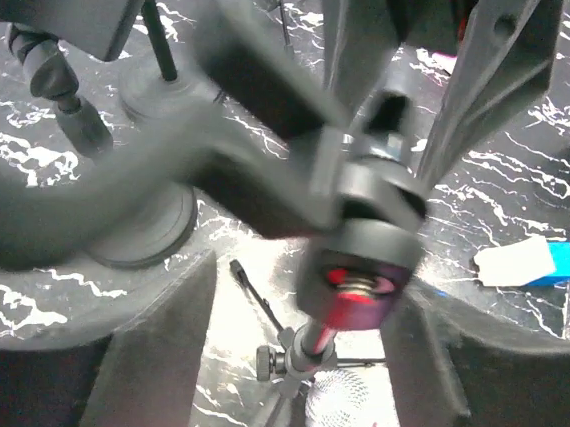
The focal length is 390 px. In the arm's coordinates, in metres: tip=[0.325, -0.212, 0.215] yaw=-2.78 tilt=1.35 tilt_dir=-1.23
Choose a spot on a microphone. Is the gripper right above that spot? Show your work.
Microphone: at (339, 405)
Spot straight below the gripper: (292, 261)
Offset right in the image: about 0.047 m
Offset up in the image: about -0.046 m
Image right, in the arm's axes = (cos(yaw), sin(yaw)) = (cos(-2.78), sin(-2.78)) = (-0.935, -0.354)
Image up, in the arm's axes = (-sin(yaw), cos(yaw)) = (0.354, -0.935)
Move = offset right * image right + offset up * image up = 0.047 * (-0.935, -0.354) + (-0.046) * (0.354, -0.935) = (-0.060, 0.026) m
New position = tip + move = (0.325, -0.212) + (-0.060, 0.026) = (0.265, -0.186) m
Distance to move = sqrt((-0.060)^2 + 0.026^2) = 0.065 m
Lined up (within 0.02 m)? 0.065 >= 0.02, so no
